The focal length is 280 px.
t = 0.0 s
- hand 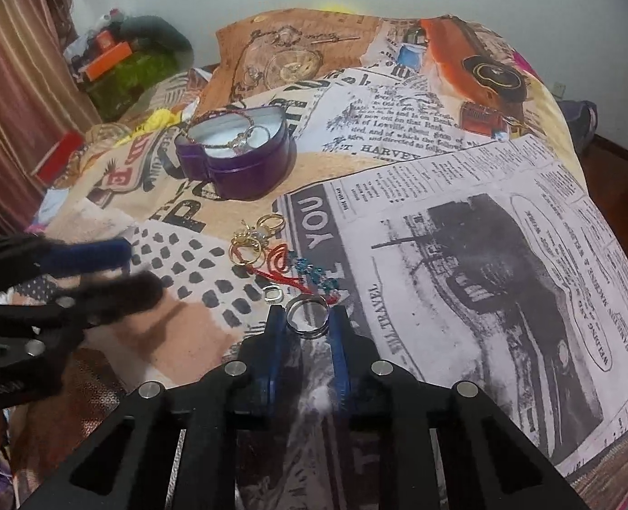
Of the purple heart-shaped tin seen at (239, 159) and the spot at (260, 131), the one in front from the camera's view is the purple heart-shaped tin seen at (239, 159).
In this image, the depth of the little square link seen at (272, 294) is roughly 14.3 cm.
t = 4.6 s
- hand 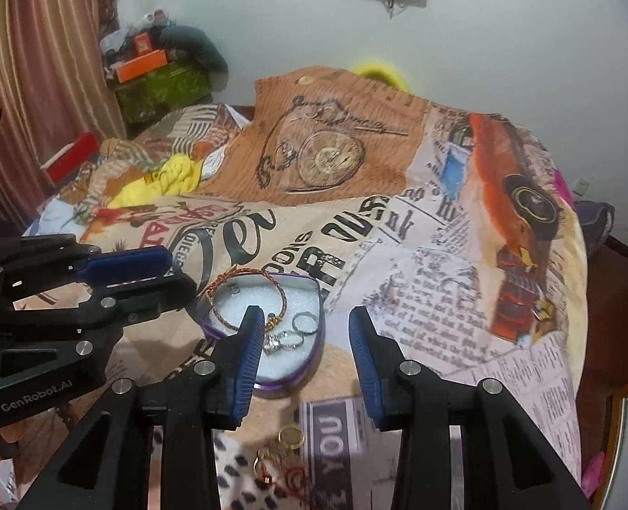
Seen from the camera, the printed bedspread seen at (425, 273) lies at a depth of 26.0 cm.
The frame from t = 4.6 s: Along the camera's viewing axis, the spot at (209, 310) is 20.1 cm out.
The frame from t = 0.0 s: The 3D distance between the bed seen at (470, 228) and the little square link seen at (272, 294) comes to 12.2 cm.
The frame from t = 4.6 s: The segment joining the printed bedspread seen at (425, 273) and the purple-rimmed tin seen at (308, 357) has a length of 14.7 cm.
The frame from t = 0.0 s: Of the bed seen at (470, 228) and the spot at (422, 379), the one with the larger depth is the bed seen at (470, 228).
